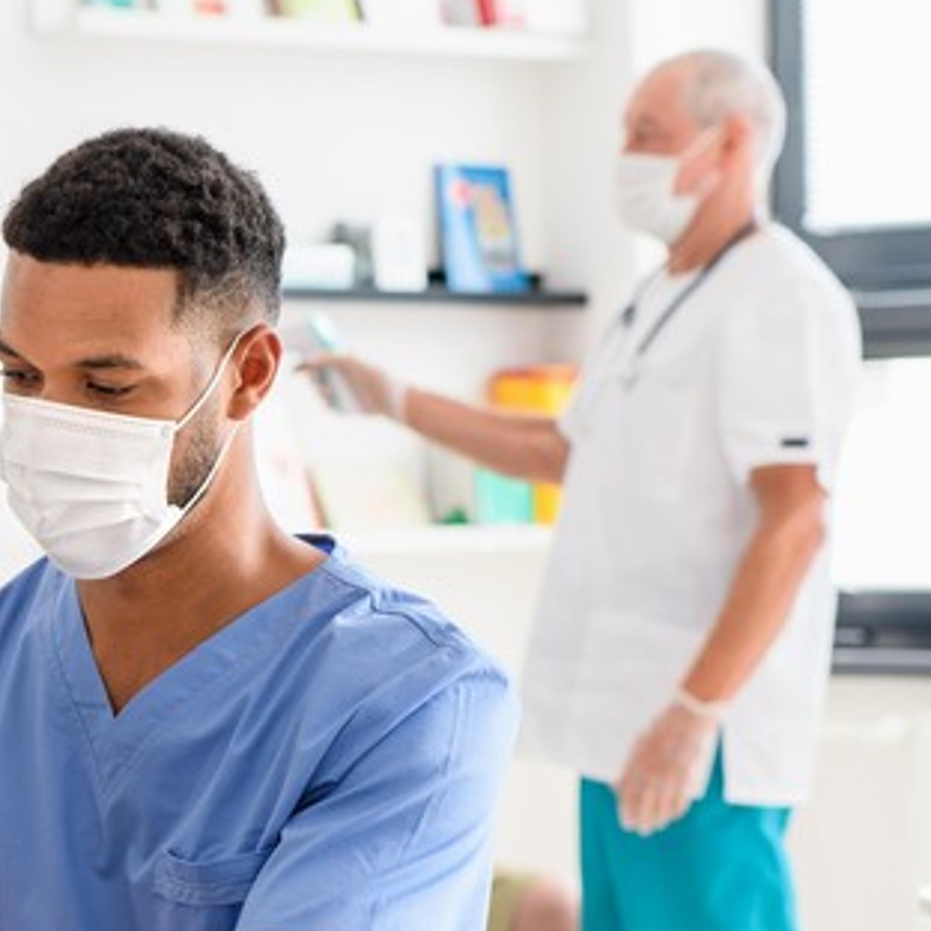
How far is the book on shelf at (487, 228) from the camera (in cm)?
547.7
